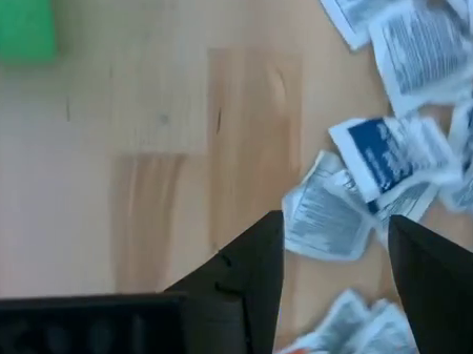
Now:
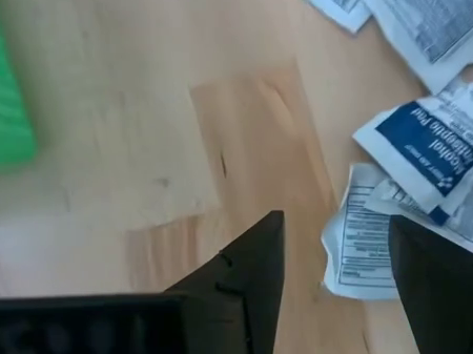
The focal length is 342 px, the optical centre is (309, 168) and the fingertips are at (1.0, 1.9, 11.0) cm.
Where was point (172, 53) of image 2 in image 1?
[201, 13]
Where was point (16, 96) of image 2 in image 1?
[47, 0]
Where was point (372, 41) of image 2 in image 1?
[364, 61]
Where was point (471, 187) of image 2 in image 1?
[401, 193]
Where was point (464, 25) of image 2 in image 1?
[433, 75]
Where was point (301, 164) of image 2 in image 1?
[282, 139]
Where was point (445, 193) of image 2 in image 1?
[382, 192]
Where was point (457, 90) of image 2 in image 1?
[413, 120]
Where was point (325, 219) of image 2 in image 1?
[288, 188]
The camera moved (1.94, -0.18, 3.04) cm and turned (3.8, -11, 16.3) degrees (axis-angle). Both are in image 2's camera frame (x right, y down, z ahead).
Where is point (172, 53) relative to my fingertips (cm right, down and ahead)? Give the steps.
Same point in image 1: (201, 13)
Lens distortion: small
Corrected for the turn = (201, 13) rotated by (-3.8, 11, -16.3) degrees = (238, 71)
Parallax in x = 238 - 172 = 66 px
Pixels from centre = 238 - 309 = -71 px
Depth = (focal length * move right - pixels from centre * move ahead) / parallax = (342 * 1.94 - (-71) * 3.04) / 66 = (663.48 - (-215.84)) / 66 = 879.32 / 66 = 13.3 cm
Right of the camera = (x - centre x) * depth / focal length = (172 - 309) * 13.3 / 342 = -5.3 cm
Down from the camera = (y - centre y) * depth / focal length = (53 - 168) * 13.3 / 342 = -4.5 cm
From the fingertips = (right, down, depth) - fingertips = (-5.3, -4.5, 13.3) - (1.0, 1.9, 11.0) = (-6.3, -6.4, 2.3) cm
Would closing now pinch that exact spot? no
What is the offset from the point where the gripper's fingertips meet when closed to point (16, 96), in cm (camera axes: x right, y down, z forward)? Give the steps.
Same point in image 1: (47, 0)
Lens distortion: small
Corrected for the turn = (47, 0) rotated by (-3.8, 11, -16.3) degrees = (115, 105)
Parallax in x = 115 - 16 = 99 px
Pixels from centre = 115 - 309 = -194 px
Depth = (focal length * move right - pixels from centre * move ahead) / parallax = (342 * 1.94 - (-194) * 3.04) / 99 = (663.48 - (-589.76)) / 99 = 1253.24 / 99 = 12.7 cm
Right of the camera ≈ -11.1 cm
Down from the camera ≈ -2.7 cm
From the fingertips = (right, down, depth) - fingertips = (-11.1, -2.7, 12.7) - (1.0, 1.9, 11.0) = (-12.1, -4.6, 1.7) cm
Would closing now pinch that exact spot? no
